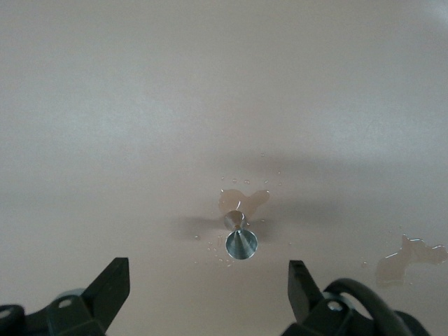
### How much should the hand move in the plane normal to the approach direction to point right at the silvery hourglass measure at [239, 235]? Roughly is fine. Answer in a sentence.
To center the silvery hourglass measure at [239, 235] on the tool axis, the gripper moves 1 in right and 2 in down.

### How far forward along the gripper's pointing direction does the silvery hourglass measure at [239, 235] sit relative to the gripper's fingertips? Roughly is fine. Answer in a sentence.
Measured along the approach axis, the fingertips are short of the silvery hourglass measure at [239, 235] by 9 in.

